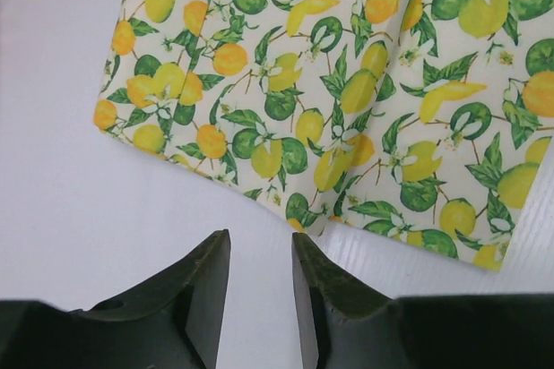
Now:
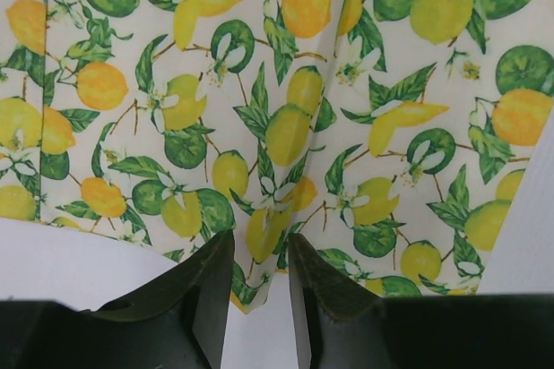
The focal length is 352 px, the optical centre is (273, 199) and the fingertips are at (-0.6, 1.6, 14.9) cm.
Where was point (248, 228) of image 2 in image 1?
[316, 166]
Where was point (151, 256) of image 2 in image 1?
[235, 196]
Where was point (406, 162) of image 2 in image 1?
[449, 129]
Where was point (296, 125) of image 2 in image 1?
[365, 83]
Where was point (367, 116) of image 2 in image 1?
[420, 91]
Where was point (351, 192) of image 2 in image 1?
[402, 152]
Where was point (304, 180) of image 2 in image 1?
[364, 140]
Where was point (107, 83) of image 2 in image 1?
[234, 57]
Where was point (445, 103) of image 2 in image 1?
[483, 82]
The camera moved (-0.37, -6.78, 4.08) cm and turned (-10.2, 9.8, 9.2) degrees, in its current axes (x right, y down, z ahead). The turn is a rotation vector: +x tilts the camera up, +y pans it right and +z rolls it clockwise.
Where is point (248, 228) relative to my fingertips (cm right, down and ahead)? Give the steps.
Match in image 1: (316, 166)
Lens distortion: small
Without the rotation = (316, 166) rotated by (10.2, -9.8, -9.2) degrees = (245, 100)
Parallax in y = 100 - 228 = -128 px
Pixels from centre = 100 - 199 = -99 px
Depth = (focal length * move down - pixels from centre * move ahead) / parallax = (352 * (-6.78) - (-99) * 4.08) / (-128) = (-2386.56 - (-403.92)) / (-128) = -1982.64 / (-128) = 15.5 cm
Right of the camera = (x - centre x) * depth / focal length = (248 - 273) * 15.5 / 352 = -1.1 cm
Down from the camera = (y - centre y) * depth / focal length = (228 - 199) * 15.5 / 352 = 1.3 cm
From the fingertips = (right, down, depth) - fingertips = (-1.1, 1.3, 15.5) - (-0.6, 1.6, 14.9) = (-0.5, -0.3, 0.6) cm
Would closing now pinch that exact spot? maybe
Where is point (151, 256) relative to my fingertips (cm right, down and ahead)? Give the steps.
Match in image 1: (235, 196)
Lens distortion: small
Without the rotation = (235, 196) rotated by (10.2, -9.8, -9.2) degrees = (166, 143)
Parallax in y = 143 - 256 = -113 px
Pixels from centre = 143 - 199 = -56 px
Depth = (focal length * move down - pixels from centre * move ahead) / parallax = (352 * (-6.78) - (-56) * 4.08) / (-113) = (-2386.56 - (-228.48)) / (-113) = -2158.08 / (-113) = 19.1 cm
Right of the camera = (x - centre x) * depth / focal length = (151 - 273) * 19.1 / 352 = -6.6 cm
Down from the camera = (y - centre y) * depth / focal length = (256 - 199) * 19.1 / 352 = 3.1 cm
From the fingertips = (right, down, depth) - fingertips = (-6.6, 3.1, 19.1) - (-0.6, 1.6, 14.9) = (-6.0, 1.5, 4.2) cm
Would closing now pinch that exact spot? no
